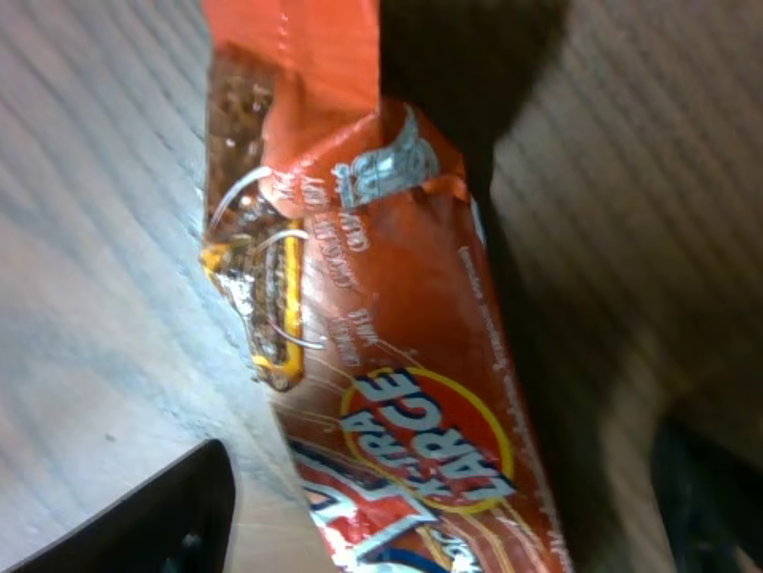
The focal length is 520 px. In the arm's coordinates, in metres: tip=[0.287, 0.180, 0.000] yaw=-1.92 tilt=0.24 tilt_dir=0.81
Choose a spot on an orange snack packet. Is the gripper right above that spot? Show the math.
Orange snack packet: at (344, 260)
Spot straight below the gripper: (424, 473)
Error right in the image ≈ -0.010 m
Error up in the image ≈ 0.042 m
Image right, in the arm's axes = (cos(yaw), sin(yaw)) = (cos(-1.92), sin(-1.92)) = (-0.342, -0.940)
Image up, in the arm's axes = (-sin(yaw), cos(yaw)) = (0.940, -0.342)
Move = error right · image right + error up · image up = -0.010 · (-0.342, -0.940) + 0.042 · (0.940, -0.342) = (0.043, -0.005) m
New position = tip + move = (0.287, 0.180) + (0.043, -0.005) = (0.330, 0.175) m
Length of the move = √(0.043² + (-0.005)²) = 0.043 m
Lined up (within 0.02 m)? 0.043 ≥ 0.02, so no
